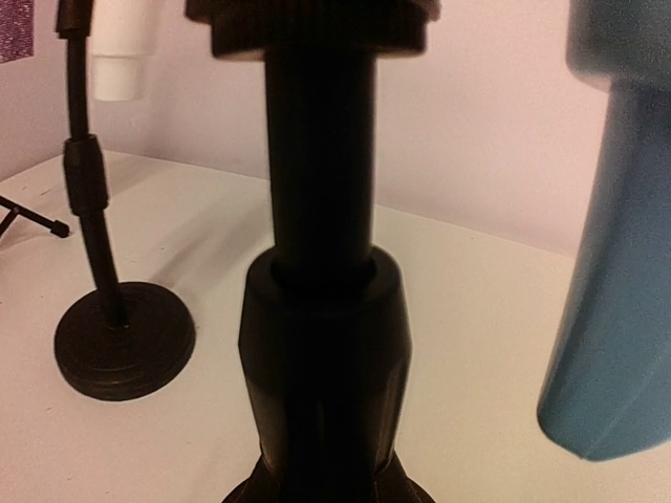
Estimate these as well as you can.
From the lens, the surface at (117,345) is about 211 mm away.
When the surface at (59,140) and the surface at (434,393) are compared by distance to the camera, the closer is the surface at (434,393).
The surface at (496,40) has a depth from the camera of 362 mm.
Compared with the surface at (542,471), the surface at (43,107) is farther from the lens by 321 mm.
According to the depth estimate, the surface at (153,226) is 371 mm from the camera.
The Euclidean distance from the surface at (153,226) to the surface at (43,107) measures 439 mm.
